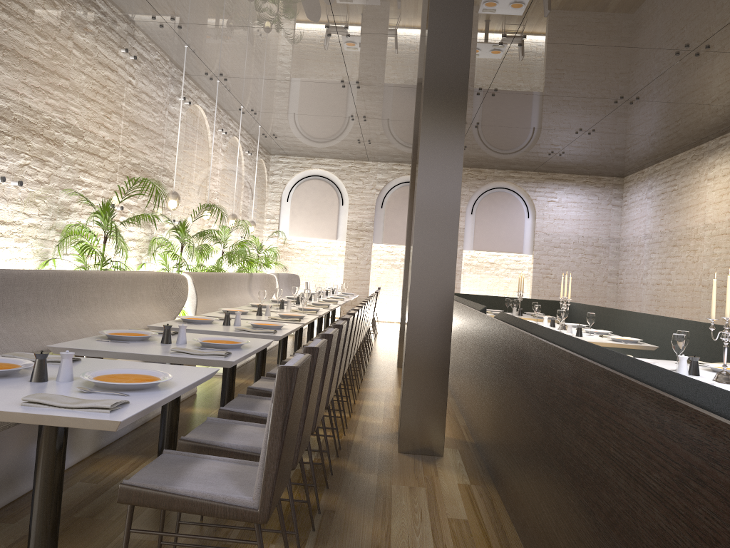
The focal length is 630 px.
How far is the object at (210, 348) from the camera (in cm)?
337.6
